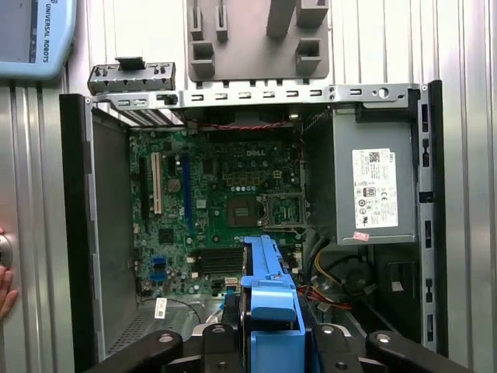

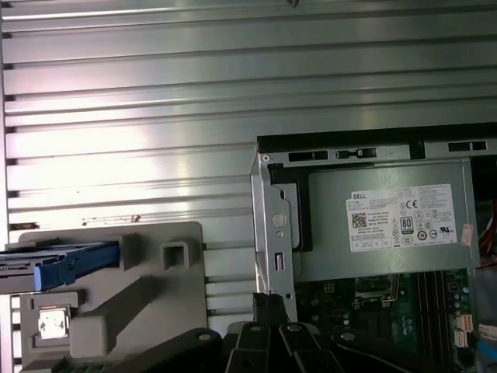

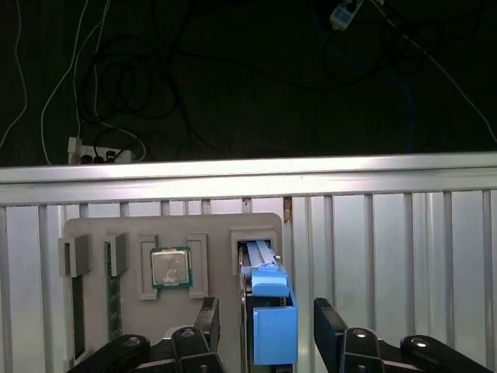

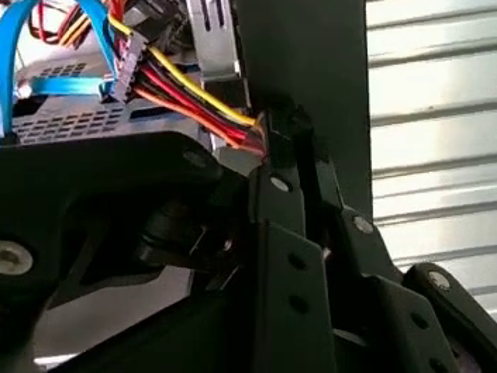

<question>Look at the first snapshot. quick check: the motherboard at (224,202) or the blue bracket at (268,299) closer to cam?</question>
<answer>the blue bracket</answer>
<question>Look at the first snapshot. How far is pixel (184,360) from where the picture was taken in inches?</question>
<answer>~3.9 inches</answer>
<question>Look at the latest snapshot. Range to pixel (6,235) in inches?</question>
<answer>~2.9 inches</answer>
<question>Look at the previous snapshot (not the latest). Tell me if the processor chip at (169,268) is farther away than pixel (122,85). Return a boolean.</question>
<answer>false</answer>
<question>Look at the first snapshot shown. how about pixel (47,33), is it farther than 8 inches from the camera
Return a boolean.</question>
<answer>true</answer>
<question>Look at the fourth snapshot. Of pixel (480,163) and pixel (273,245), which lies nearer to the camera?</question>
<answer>pixel (273,245)</answer>
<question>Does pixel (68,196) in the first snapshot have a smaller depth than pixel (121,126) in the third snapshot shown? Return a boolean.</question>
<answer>true</answer>
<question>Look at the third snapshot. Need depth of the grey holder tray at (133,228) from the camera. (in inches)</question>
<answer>~11.4 inches</answer>
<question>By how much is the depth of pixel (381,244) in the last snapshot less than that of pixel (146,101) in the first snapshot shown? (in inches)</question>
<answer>6.3 inches</answer>
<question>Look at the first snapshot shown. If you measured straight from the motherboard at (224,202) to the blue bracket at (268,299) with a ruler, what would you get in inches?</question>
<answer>~12.7 inches</answer>
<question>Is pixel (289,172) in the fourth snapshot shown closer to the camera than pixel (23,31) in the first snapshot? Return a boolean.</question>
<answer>true</answer>
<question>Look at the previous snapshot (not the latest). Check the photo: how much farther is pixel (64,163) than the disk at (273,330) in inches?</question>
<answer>~38.9 inches</answer>
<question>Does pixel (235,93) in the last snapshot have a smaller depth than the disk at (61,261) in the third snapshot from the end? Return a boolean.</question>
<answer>true</answer>
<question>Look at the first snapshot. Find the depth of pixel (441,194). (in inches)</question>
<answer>~11.4 inches</answer>
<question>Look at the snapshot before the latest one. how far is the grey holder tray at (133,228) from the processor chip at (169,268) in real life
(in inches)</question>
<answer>~2.0 inches</answer>
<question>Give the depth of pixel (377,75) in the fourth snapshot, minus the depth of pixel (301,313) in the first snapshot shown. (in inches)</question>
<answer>8.4 inches</answer>
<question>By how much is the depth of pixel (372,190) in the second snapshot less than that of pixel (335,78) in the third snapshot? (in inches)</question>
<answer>36.0 inches</answer>
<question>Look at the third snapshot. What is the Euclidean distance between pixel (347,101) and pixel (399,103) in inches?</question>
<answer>~7.9 inches</answer>
